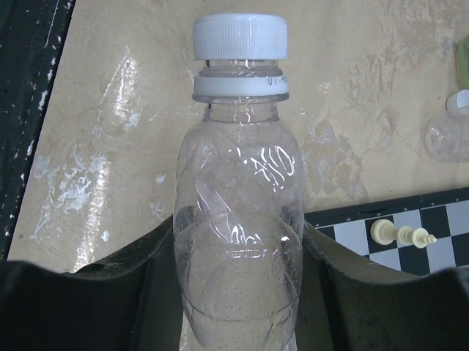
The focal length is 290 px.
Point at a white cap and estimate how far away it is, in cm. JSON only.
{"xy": [227, 36], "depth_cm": 7.9}
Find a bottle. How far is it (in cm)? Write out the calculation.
Location: (447, 133)
Edge pixels: (446, 111), (446, 161)
Span in the image = 161 − 111 = 50 px
Real span ≈ 6.2 cm
Depth = focal length × real span / span in the image = 290 × 6.2 / 50 = 36.0 cm
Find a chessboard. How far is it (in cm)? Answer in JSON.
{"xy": [440, 212], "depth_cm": 31.7}
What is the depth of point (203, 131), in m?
0.091
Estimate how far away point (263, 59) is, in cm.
8.3
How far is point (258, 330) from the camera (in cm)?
9.4
